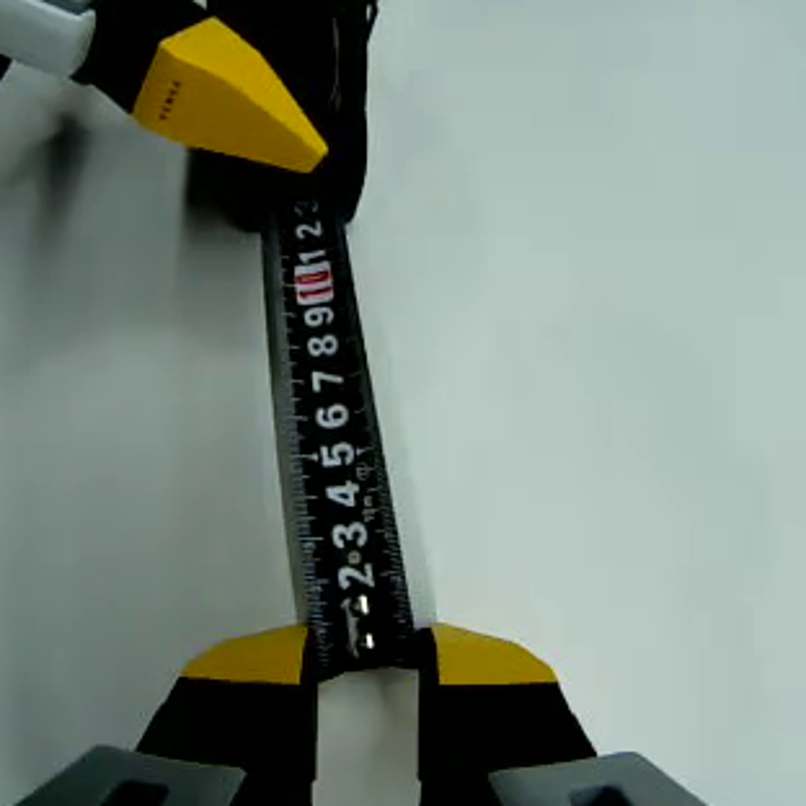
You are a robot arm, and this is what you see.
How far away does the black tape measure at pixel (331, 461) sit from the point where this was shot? 11.9 centimeters
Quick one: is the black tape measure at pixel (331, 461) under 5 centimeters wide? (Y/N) Y
